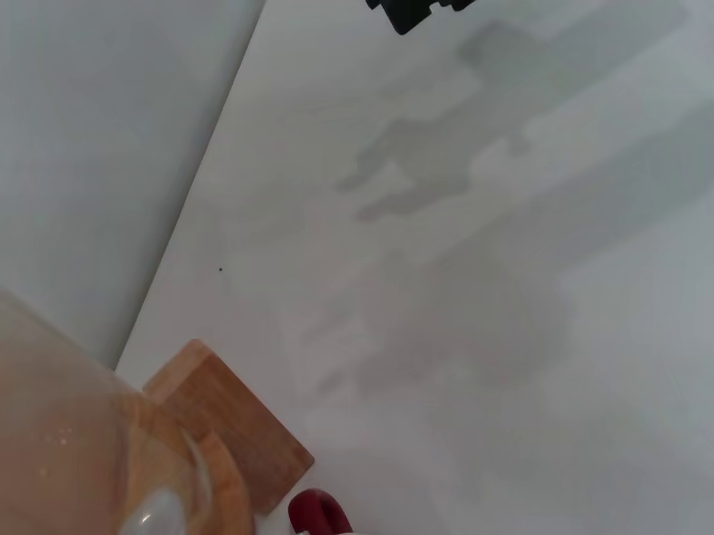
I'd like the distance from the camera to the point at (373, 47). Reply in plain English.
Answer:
About 57.6 cm from the camera.
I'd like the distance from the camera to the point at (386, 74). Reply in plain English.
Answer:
About 55.2 cm from the camera.
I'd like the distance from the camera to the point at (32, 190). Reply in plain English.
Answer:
About 42.3 cm from the camera.
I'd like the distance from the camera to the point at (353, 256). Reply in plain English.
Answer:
About 45.9 cm from the camera.
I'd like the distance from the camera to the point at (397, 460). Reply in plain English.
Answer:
About 37.2 cm from the camera.
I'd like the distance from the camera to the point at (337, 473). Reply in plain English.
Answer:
About 37.9 cm from the camera.
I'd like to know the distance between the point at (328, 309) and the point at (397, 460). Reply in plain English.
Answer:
11.2 cm
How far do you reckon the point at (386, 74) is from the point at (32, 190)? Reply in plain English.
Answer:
My estimate is 28.1 cm.
